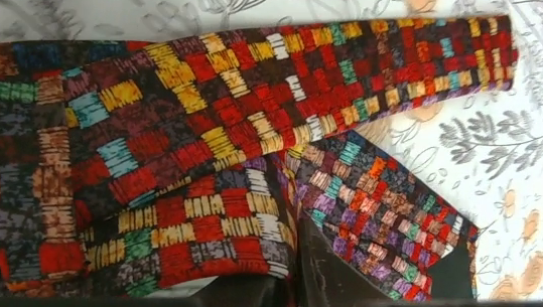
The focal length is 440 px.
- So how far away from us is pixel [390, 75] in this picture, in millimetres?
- 162 mm.
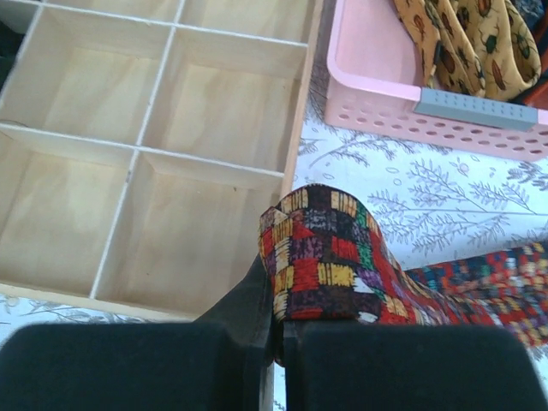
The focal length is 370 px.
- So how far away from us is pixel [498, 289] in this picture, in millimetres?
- 278 mm.
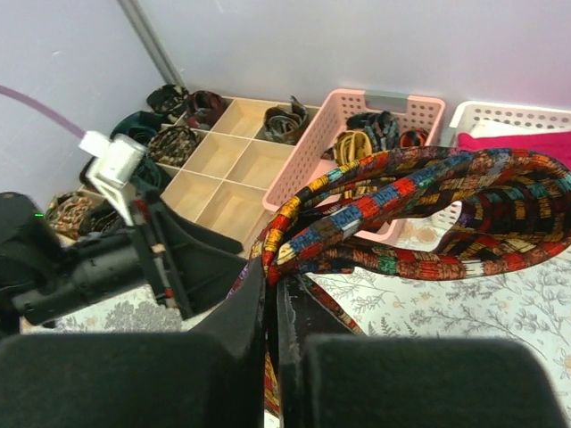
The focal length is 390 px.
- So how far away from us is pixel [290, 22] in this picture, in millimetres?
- 669 mm.
